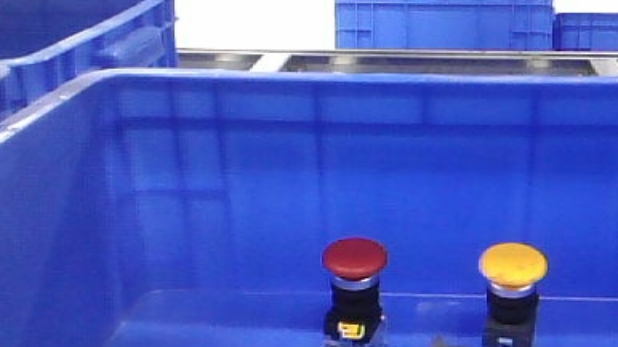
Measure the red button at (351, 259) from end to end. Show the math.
Physical size ≈ 3.8 cm
Endpoints: (322, 259), (386, 259)
Size in pixels = 386 - 322 = 64 px
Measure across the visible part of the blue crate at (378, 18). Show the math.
Physical size ≈ 42.4 cm
Endpoints: (336, 17), (552, 20)
Size in pixels = √((552 - 336)² + (20 - 17)²) = 216 px
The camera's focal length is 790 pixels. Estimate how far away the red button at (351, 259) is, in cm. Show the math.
Distance from the camera = focal length × physical size / size in pixels = 790 × 3.8 / 64 = 46.9 cm
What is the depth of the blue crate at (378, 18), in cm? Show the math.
Distance from the camera = focal length × physical size / size in pixels = 790 × 42.4 / 216 = 155.1 cm
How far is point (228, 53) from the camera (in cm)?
118.6
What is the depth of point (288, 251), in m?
0.549
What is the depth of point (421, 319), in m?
0.534
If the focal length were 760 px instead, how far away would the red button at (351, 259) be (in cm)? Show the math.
Distance from the camera = focal length × physical size / size in pixels = 760 × 3.8 / 64 = 45.1 cm
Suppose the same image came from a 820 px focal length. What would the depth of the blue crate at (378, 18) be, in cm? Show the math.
Distance from the camera = focal length × physical size / size in pixels = 820 × 42.4 / 216 = 161.0 cm
